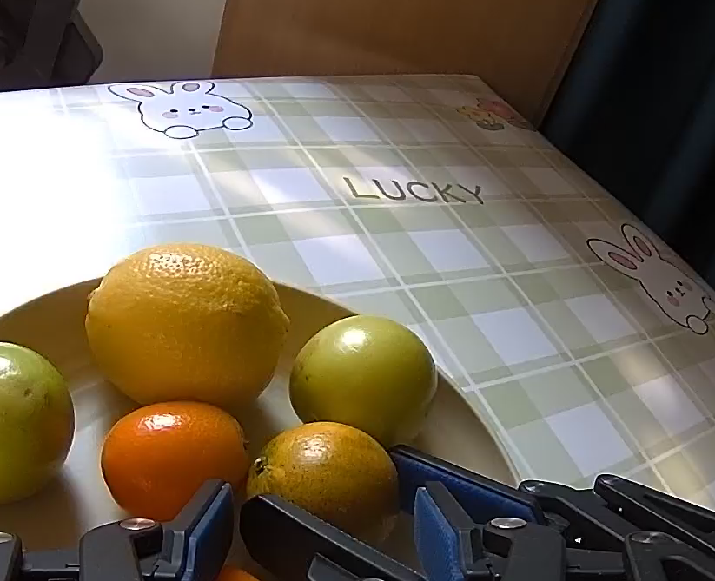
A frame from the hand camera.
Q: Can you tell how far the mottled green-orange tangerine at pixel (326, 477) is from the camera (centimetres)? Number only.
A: 15.5
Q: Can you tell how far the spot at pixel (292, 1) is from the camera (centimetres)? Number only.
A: 51.7
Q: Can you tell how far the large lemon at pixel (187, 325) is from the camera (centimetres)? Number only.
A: 17.3
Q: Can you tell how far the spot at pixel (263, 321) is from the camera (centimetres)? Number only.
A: 18.4
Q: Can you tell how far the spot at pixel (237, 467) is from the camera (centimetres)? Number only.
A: 16.3
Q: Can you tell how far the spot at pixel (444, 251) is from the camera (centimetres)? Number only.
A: 32.6
